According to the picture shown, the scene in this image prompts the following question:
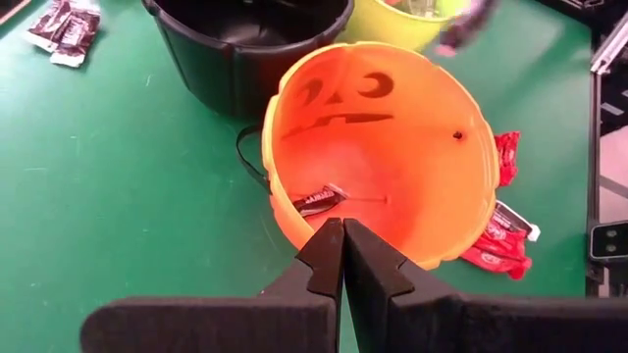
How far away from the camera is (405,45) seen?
1.141 feet

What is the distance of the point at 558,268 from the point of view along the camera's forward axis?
1.215 ft

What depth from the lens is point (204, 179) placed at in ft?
1.06

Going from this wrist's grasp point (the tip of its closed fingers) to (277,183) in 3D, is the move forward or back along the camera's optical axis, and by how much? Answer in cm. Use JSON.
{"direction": "forward", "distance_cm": 8.4}

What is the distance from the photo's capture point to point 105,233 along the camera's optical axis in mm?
287

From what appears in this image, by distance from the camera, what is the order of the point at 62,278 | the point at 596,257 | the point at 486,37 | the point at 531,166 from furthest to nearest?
the point at 486,37 > the point at 531,166 > the point at 596,257 > the point at 62,278

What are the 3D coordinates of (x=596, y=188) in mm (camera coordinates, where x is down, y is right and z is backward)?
(13, 379, -425)

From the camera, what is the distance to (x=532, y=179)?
16.11 inches

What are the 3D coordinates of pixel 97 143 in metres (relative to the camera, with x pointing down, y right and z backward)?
(-0.036, -0.218, -0.314)

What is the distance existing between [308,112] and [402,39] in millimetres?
137

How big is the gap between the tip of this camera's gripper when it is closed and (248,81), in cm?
19.1

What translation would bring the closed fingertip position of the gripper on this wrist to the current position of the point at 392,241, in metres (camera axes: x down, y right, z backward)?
(0.042, 0.065, -0.204)

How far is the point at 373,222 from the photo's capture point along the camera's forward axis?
334 millimetres

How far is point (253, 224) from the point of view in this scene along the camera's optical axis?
0.32 m

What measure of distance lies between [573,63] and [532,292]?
39.6 cm

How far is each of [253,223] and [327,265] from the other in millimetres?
256

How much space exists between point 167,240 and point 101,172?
0.10 m

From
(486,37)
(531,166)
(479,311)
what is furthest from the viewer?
(486,37)

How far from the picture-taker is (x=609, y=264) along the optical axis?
0.36 metres

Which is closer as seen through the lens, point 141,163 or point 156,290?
point 156,290

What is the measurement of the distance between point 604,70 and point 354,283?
0.67 meters

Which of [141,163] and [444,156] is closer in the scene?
[444,156]

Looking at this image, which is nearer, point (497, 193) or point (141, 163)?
point (141, 163)

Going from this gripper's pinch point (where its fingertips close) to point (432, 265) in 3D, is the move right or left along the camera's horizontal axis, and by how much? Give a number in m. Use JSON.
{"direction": "right", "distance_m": 0.063}

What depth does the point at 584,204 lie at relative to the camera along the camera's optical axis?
1.349 feet

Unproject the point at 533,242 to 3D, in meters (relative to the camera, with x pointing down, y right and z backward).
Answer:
(0.075, 0.259, -0.375)

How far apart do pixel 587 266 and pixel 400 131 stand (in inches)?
11.42
